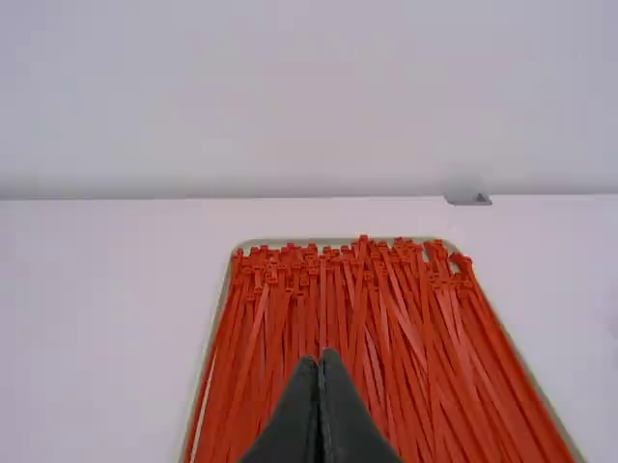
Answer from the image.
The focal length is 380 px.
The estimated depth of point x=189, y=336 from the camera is 337 millimeters.
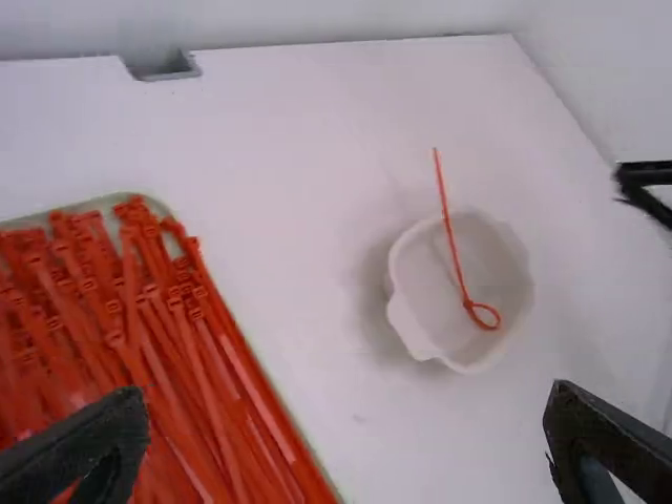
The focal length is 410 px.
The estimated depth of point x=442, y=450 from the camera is 358 millimeters.
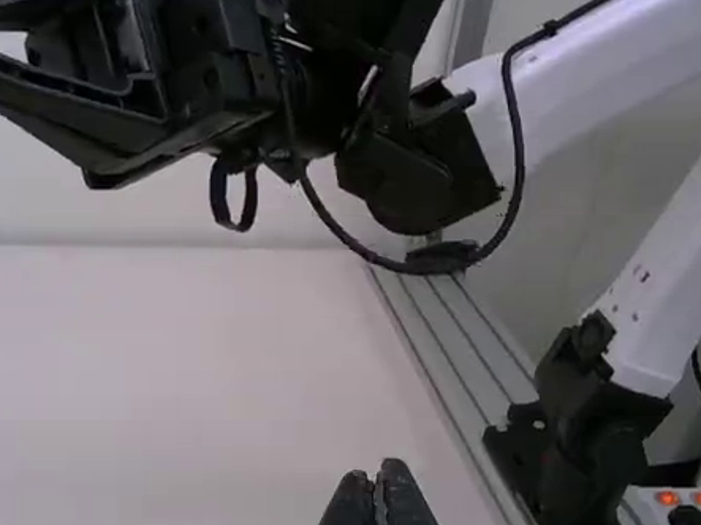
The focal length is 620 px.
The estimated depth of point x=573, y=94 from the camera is 310 millimeters.
